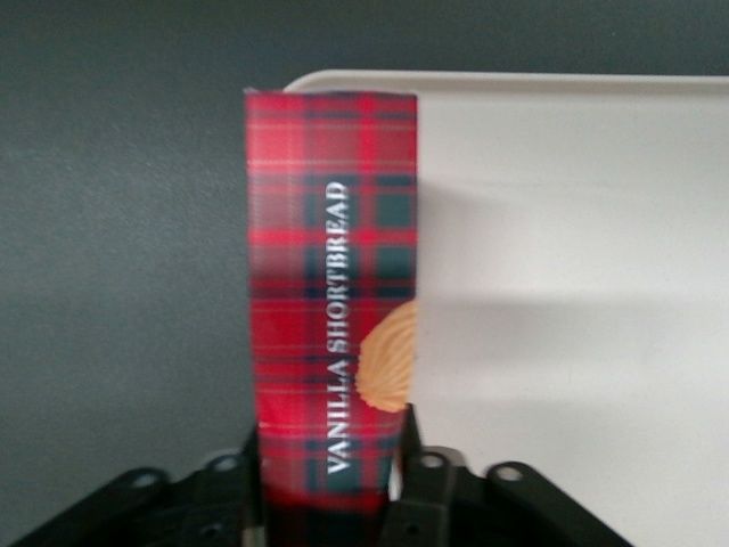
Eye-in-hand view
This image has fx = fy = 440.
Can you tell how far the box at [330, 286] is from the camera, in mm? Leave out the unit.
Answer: 106
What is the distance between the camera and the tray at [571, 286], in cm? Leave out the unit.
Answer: 22.0
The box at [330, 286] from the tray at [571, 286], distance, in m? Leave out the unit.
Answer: 0.159
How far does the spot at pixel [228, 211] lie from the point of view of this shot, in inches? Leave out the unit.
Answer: 8.0
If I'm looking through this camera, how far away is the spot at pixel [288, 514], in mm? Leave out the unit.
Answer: 114
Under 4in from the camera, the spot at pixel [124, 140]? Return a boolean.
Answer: False
